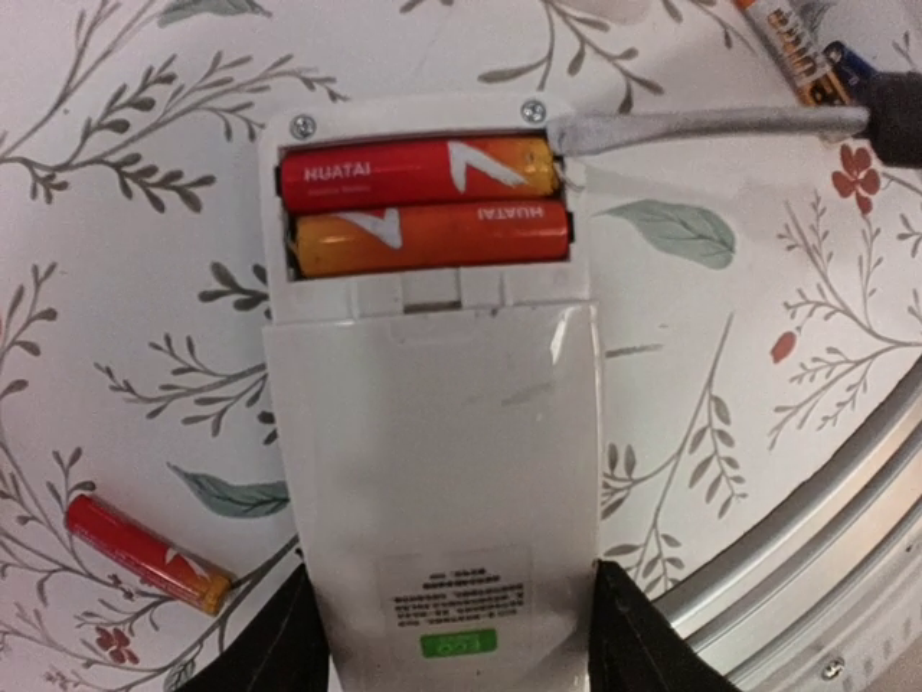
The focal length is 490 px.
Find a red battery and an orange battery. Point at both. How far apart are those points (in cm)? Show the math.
Red battery: at (183, 575), depth ≈ 8.9 cm
Orange battery: at (520, 231), depth ≈ 7.8 cm
Gap across the image ≈ 10.0 cm
Depth gap = 8.9 - 7.8 = 1.1 cm
Straight-line distance = sqrt(gap across the image^2 + depth gap^2) = sqrt(10.0^2 + 1.1^2) = 10.1 cm
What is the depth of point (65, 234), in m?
0.08
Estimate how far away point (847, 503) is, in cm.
10.3
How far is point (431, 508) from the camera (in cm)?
8.0
